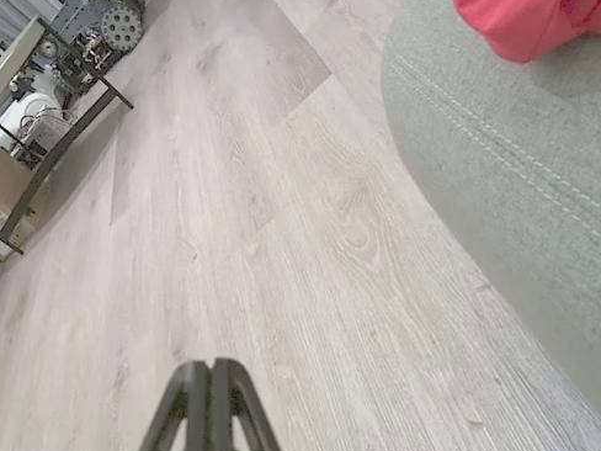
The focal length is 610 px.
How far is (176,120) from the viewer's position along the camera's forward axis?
1900 millimetres

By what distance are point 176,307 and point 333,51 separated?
66.1 cm

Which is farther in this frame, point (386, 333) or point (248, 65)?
point (248, 65)

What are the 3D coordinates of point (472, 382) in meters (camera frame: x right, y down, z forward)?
(0.174, 0.164, 0.658)

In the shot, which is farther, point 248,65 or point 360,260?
point 248,65

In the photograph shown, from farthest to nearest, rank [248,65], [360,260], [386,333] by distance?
[248,65], [360,260], [386,333]

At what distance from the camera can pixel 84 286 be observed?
5.250 feet

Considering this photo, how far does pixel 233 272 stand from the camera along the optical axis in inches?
43.83

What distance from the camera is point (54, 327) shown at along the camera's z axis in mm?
1564

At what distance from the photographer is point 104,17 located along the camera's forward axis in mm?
3046

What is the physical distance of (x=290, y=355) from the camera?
2.849ft

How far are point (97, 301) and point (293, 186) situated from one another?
0.634 metres

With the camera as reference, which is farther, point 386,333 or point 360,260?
point 360,260

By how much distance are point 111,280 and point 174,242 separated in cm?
24.2

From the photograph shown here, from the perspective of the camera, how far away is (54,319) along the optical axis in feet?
5.245

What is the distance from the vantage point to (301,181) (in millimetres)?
1152

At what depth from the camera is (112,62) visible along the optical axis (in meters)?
3.139

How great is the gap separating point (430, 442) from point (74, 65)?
3.199 m

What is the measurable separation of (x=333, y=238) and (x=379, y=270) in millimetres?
137

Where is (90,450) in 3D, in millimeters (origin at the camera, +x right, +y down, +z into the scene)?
(-387, 418, 1070)

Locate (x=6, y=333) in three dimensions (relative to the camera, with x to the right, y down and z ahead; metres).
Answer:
(-0.939, 0.345, 1.839)

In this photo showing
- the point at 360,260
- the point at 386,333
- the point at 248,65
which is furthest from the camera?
the point at 248,65

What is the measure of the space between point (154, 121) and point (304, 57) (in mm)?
748
